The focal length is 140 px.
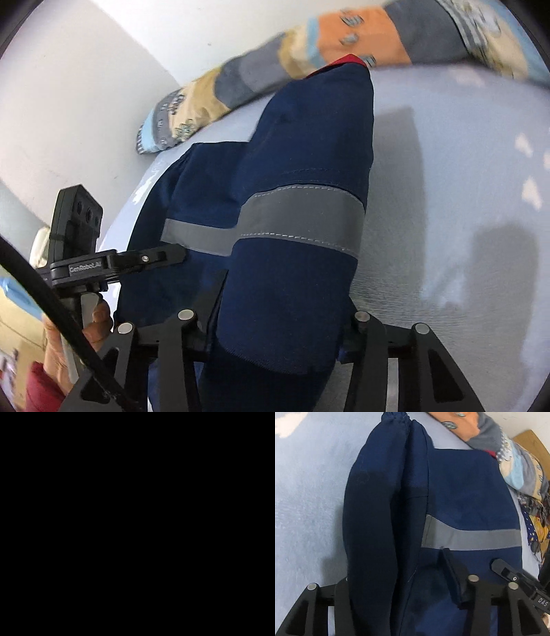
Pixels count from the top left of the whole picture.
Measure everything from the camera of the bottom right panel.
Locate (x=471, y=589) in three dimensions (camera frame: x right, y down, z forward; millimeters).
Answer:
(35, 39, 70)

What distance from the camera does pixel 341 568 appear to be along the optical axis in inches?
4.80

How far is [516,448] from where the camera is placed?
57.5 centimetres

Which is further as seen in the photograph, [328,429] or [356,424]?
[356,424]

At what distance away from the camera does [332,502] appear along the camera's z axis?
0.14 metres

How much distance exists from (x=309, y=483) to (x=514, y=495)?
82.2cm

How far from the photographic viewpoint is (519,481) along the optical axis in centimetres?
53.0

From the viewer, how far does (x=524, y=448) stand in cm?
63.7

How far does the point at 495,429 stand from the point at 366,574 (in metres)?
0.60

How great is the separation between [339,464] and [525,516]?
0.85 metres

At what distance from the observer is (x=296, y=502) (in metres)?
0.11

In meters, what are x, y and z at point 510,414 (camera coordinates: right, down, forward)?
(0.822, -0.888, 0.662)

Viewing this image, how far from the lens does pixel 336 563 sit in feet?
0.40

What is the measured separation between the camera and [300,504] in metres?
0.11

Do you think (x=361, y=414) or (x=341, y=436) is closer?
(x=341, y=436)

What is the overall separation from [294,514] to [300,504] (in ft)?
0.04

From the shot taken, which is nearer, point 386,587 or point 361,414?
point 386,587
